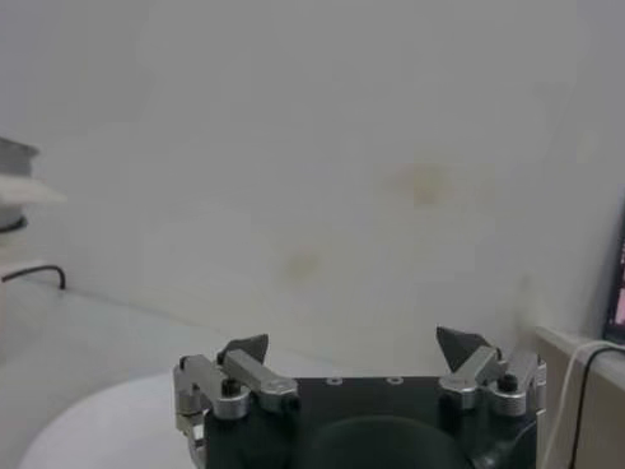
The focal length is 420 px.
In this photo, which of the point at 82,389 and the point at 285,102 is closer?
the point at 82,389

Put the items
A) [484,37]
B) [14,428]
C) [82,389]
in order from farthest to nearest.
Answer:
1. [484,37]
2. [82,389]
3. [14,428]

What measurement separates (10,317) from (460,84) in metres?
0.704

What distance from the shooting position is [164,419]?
400 mm

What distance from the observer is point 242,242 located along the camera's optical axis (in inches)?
26.42

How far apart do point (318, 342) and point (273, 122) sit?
352 mm

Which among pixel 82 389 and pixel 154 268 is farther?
pixel 154 268

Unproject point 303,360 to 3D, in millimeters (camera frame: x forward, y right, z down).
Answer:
(646, -13, 192)

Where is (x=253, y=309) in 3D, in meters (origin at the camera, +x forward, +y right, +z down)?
(0.674, -0.092, 0.118)

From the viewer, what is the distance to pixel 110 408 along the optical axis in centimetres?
38.1

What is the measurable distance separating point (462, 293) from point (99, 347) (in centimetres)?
52.0

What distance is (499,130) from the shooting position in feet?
2.135

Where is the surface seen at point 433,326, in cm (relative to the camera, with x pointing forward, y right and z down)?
(66.7, 19.5, 14.8)

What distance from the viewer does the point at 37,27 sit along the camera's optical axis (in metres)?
0.680

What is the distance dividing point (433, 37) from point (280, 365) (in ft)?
1.794

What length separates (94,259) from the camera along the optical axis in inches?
26.71

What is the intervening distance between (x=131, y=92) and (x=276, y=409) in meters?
0.661

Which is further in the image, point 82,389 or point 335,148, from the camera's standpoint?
point 335,148

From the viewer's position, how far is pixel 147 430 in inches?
14.99

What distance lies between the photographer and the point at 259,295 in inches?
26.50

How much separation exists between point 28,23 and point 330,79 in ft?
1.560

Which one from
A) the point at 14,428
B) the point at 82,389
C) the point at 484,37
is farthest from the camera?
the point at 484,37

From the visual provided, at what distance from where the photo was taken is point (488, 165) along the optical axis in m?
0.654
